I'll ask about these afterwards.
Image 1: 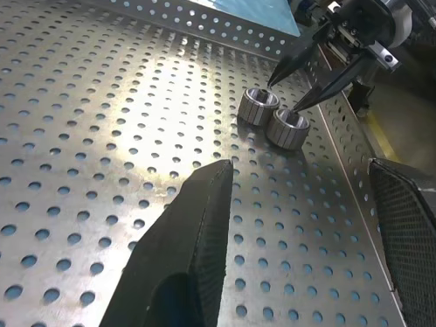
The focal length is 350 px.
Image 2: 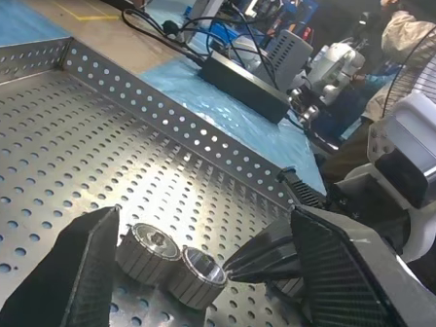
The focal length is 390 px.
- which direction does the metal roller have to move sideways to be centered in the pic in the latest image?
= right
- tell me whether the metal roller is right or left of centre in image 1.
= right
